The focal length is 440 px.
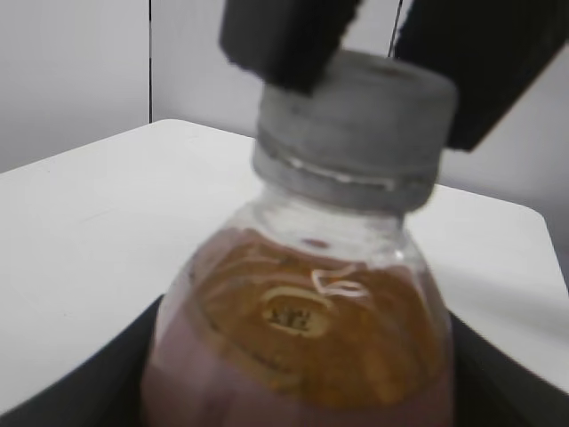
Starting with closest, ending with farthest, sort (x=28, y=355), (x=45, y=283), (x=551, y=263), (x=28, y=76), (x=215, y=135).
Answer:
(x=28, y=355) → (x=45, y=283) → (x=551, y=263) → (x=28, y=76) → (x=215, y=135)

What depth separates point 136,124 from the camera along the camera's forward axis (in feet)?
2.35

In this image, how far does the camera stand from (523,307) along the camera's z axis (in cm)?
36.3

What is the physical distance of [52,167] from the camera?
0.49m

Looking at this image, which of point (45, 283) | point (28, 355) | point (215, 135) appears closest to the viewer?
point (28, 355)

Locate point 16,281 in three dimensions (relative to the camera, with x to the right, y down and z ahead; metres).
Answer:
(-0.192, 0.059, 0.316)

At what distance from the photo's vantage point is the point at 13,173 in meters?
0.47

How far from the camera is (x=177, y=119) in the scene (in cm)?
71.1

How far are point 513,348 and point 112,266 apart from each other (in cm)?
30.5

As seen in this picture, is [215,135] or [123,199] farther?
[215,135]

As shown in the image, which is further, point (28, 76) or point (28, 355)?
point (28, 76)

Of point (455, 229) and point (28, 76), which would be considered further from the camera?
point (28, 76)

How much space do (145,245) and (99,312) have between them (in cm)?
8.6

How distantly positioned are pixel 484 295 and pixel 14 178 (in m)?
0.47

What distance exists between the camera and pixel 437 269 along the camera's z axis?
39.9 cm

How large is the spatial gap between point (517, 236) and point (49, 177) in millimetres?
505

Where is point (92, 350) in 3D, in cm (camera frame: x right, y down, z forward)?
(-11.7, 9.2, 26.9)

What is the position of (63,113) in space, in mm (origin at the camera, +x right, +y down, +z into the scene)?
(-302, -117, 603)

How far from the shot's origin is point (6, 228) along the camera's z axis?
1.226 ft

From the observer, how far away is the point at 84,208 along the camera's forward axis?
0.42 meters

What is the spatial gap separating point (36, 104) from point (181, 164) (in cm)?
20.7

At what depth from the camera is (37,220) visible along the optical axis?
1.283 feet

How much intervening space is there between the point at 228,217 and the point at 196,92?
34.5 centimetres
